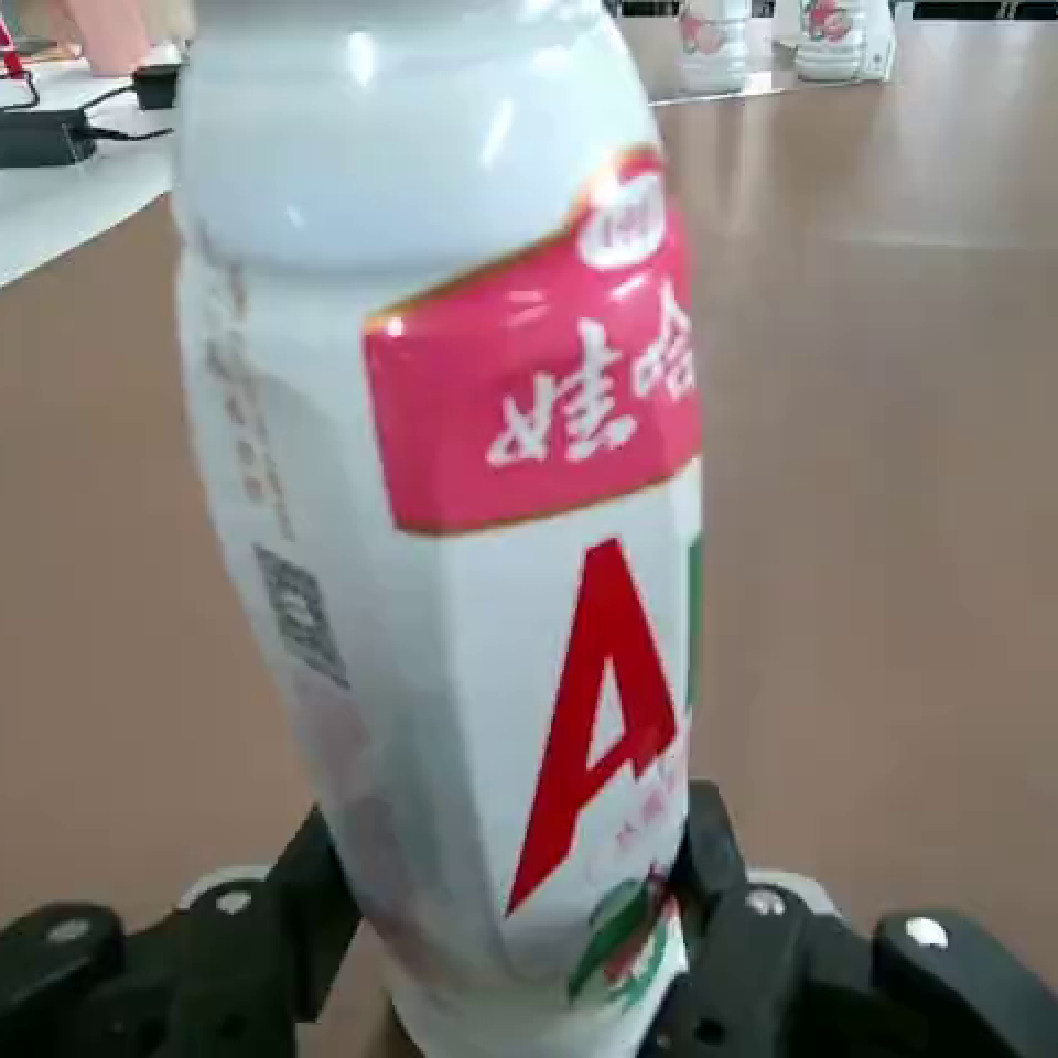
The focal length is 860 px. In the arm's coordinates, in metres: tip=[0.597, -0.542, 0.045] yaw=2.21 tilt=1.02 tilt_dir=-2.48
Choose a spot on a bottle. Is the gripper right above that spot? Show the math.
Bottle: pixel (439, 369)
Where the gripper would land: (544, 939)
Gap right in the picture ≈ 0.004 m
Gap up in the picture ≈ -0.032 m (measured parallel to the ground, though from here the point appears above the landing spot)
Picture right, in the arm's axes = (cos(yaw), sin(yaw)) = (cos(2.21), sin(2.21)) = (-0.597, 0.803)
Picture up, in the arm's axes = (-sin(yaw), cos(yaw)) = (-0.803, -0.597)
Move = gap right · picture right + gap up · picture up = 0.004 · (-0.597, 0.803) + (-0.032) · (-0.803, -0.597) = (0.023, 0.022) m
Target = tip + move = (0.597, -0.542) + (0.023, 0.022) = (0.620, -0.520) m
Distance to move = √(0.023² + 0.022²) = 0.032 m
Lined up (within 0.02 m)? 0.032 ≥ 0.02, so no
